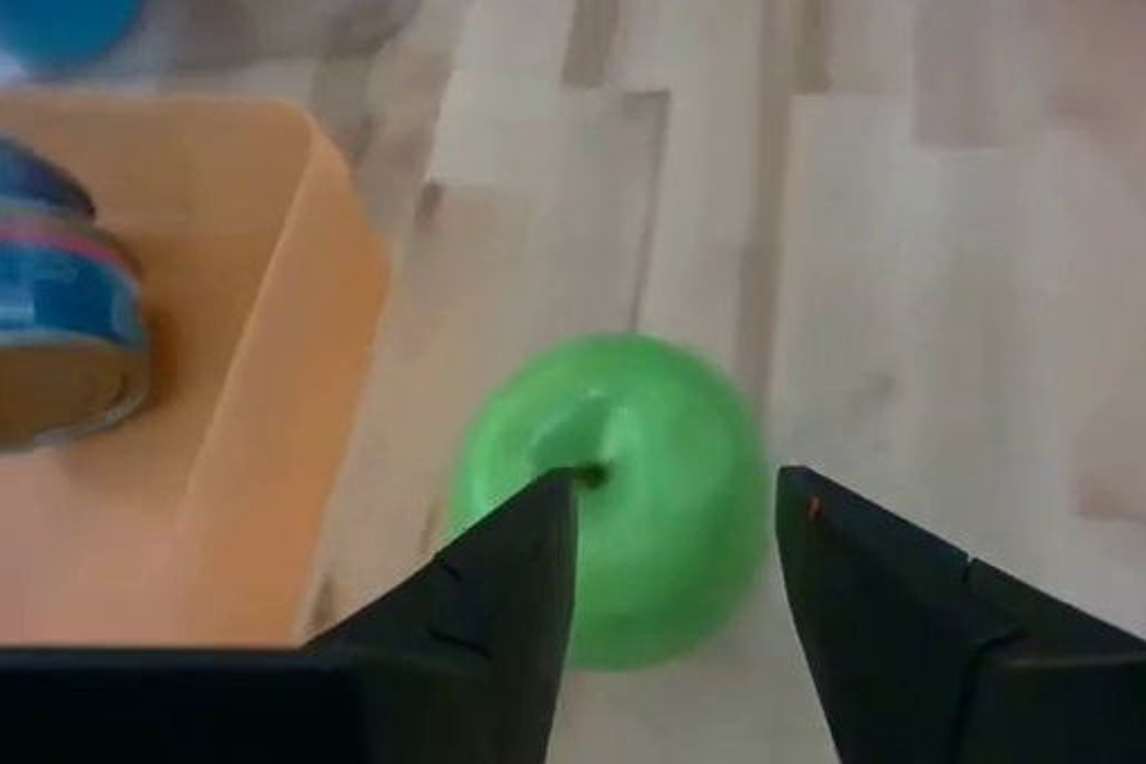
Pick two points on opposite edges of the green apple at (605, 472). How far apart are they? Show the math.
Physical size ≈ 7.2 cm
Opposite edges: (516, 376), (732, 611)
Size in the image = √((732 - 516)² + (611 - 376)²) = 319 px
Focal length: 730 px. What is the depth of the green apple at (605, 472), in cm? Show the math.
Depth = focal length × physical size / size in the image = 730 × 7.2 / 319 = 16.5 cm
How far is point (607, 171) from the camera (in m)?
0.263
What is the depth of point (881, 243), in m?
0.239
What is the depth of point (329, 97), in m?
0.294
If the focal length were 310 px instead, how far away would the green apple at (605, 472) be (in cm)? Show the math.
Depth = focal length × physical size / size in the image = 310 × 7.2 / 319 = 7.0 cm
